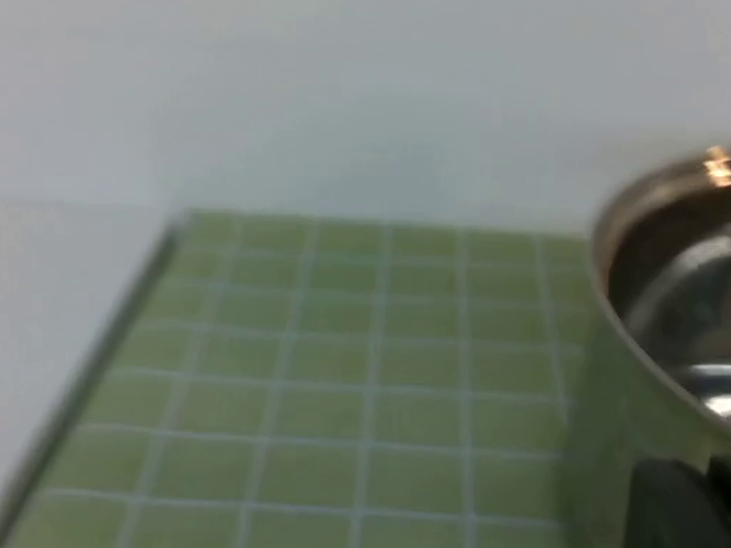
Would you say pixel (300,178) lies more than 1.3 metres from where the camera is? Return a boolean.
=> False
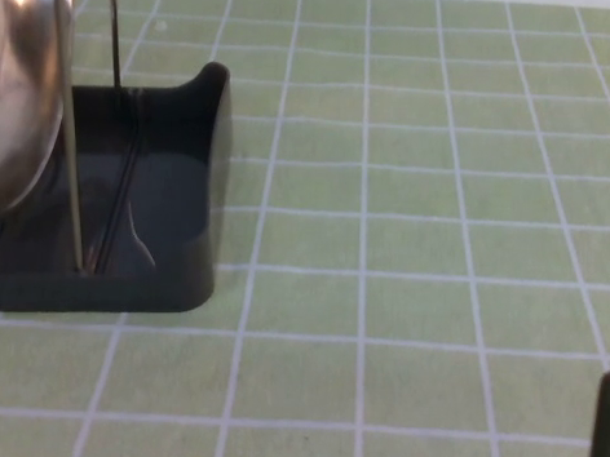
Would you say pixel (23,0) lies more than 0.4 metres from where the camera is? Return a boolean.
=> False
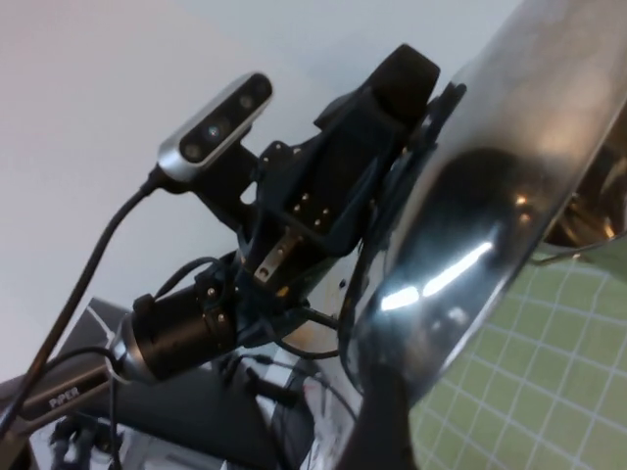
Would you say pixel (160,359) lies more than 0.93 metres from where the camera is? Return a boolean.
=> False
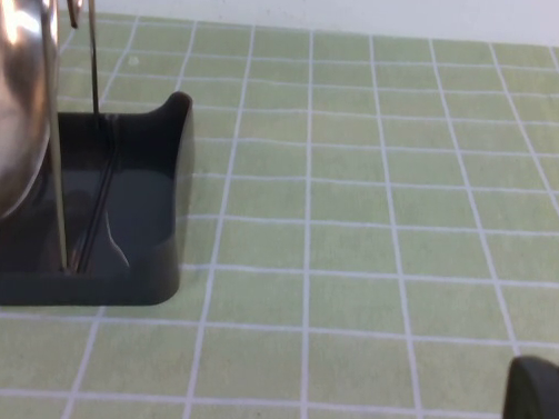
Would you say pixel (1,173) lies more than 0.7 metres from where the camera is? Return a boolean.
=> False
